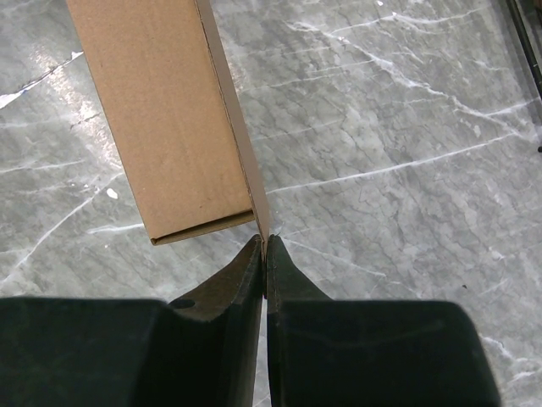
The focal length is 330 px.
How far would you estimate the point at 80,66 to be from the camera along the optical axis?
216 millimetres

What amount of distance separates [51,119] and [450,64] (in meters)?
0.28

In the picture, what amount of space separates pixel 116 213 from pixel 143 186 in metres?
0.11

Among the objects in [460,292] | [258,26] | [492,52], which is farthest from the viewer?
[460,292]

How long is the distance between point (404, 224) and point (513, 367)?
0.18 meters

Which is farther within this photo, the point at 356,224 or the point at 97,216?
the point at 356,224

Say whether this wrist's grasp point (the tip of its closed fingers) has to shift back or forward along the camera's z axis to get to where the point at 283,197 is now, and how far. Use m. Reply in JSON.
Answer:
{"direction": "forward", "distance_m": 0.097}

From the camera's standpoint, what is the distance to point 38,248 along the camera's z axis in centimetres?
23.0

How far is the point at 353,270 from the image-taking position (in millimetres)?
263

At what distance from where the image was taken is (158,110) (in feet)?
0.44

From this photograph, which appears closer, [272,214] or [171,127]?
[171,127]

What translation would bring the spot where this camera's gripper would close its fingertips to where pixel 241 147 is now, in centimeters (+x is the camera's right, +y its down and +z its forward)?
(-1.1, -4.3, 0.1)

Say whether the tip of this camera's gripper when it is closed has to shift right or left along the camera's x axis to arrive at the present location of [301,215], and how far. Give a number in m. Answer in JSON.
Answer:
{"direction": "right", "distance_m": 0.023}

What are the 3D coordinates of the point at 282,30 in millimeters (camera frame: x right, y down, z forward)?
(4, -118, 228)

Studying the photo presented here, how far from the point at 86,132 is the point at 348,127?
18.2 centimetres

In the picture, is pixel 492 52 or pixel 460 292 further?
pixel 460 292

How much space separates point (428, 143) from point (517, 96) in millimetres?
82

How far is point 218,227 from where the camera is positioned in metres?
0.15

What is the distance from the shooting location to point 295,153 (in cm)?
24.2

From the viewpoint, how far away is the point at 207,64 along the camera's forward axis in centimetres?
13.3

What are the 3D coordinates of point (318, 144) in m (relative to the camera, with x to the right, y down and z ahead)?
(0.030, -0.041, 0.243)

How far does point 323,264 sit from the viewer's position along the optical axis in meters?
0.26

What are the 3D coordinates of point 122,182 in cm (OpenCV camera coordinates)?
(-10.8, -1.3, 23.0)

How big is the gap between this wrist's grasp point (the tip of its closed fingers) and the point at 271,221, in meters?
0.10

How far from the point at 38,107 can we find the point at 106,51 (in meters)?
0.13

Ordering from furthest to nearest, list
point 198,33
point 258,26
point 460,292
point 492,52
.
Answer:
point 460,292 > point 492,52 > point 258,26 > point 198,33

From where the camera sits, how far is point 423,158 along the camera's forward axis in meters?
0.26
